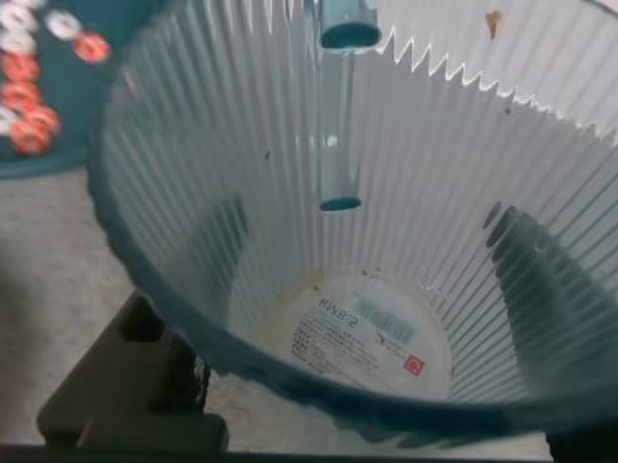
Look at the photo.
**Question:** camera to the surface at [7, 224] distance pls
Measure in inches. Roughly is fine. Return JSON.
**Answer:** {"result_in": 9}

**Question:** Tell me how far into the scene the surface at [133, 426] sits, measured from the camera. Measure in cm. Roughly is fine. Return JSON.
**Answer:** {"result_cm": 6}

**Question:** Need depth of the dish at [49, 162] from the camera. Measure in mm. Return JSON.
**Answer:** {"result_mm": 216}

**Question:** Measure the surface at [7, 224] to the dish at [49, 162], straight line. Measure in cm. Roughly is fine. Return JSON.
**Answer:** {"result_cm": 4}

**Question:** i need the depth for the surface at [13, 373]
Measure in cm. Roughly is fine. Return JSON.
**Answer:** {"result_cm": 20}

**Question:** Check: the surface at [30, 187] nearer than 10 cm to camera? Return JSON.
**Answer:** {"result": false}

